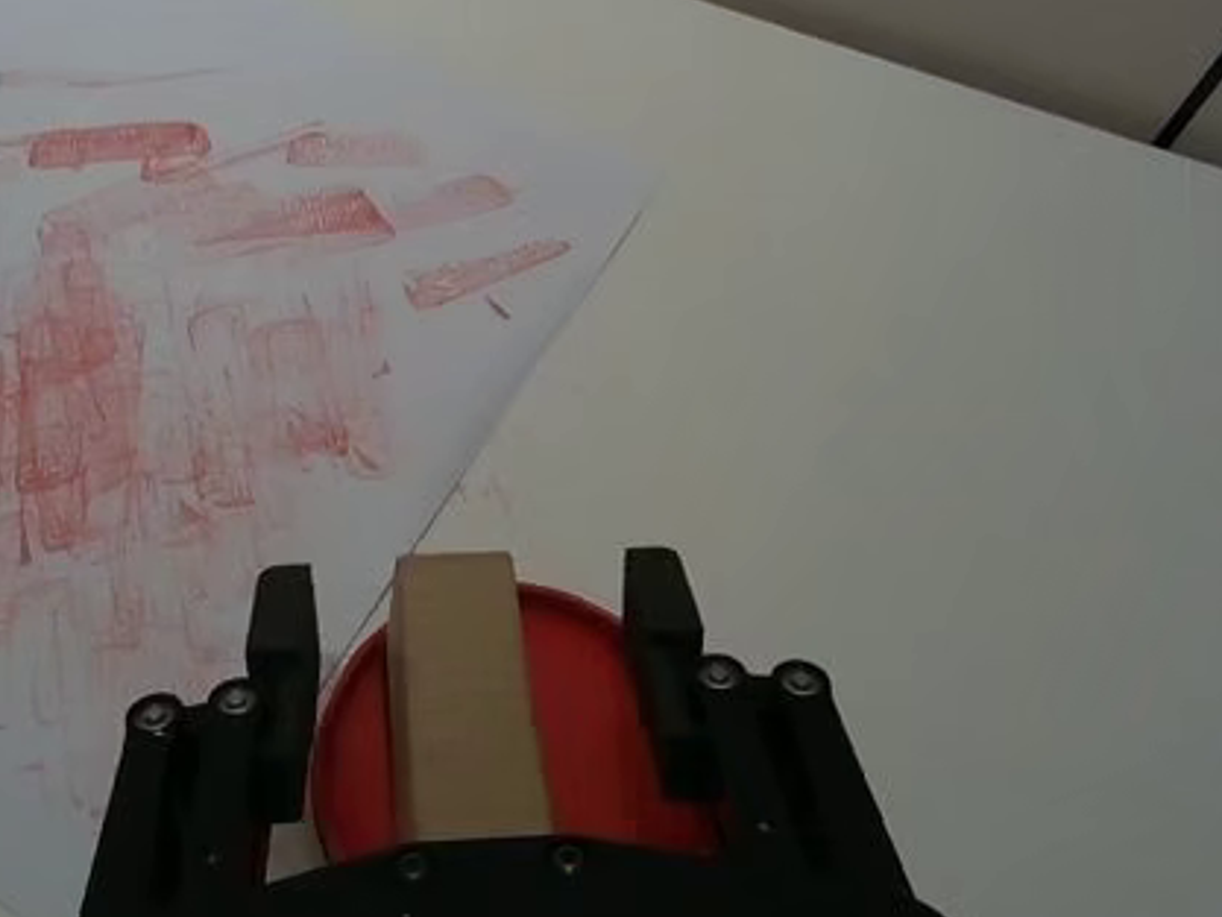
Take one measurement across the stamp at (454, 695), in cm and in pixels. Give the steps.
Actual span: about 1.7 cm
Endpoints: (392, 700), (529, 691)
Apparent span = sqrt((529 - 392)^2 + (700 - 691)^2) = 137 px
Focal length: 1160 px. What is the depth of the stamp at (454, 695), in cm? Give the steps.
Distance from the camera = focal length * actual span / apparent span = 1160 * 1.7 / 137 = 14.4 cm
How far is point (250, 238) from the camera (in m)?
0.27
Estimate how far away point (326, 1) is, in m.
0.33
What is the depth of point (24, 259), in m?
0.26
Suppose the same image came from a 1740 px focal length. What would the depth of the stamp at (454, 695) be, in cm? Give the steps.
Distance from the camera = focal length * actual span / apparent span = 1740 * 1.7 / 137 = 21.6 cm
